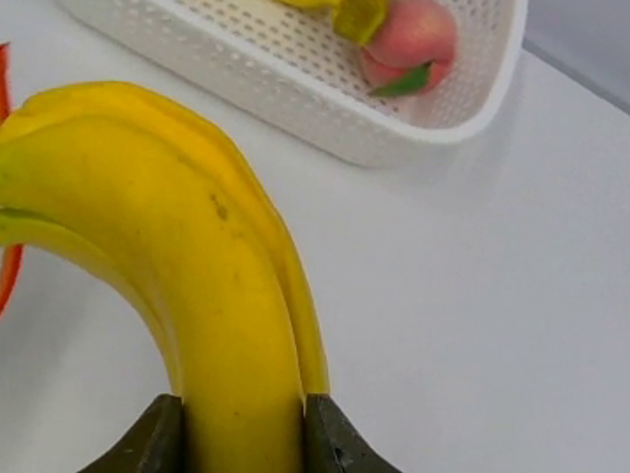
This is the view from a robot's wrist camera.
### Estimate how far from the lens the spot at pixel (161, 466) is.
About 3.9 inches

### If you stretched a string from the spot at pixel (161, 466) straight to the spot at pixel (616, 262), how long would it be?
About 23.0 inches

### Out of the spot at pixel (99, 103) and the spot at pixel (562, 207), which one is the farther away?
The spot at pixel (562, 207)

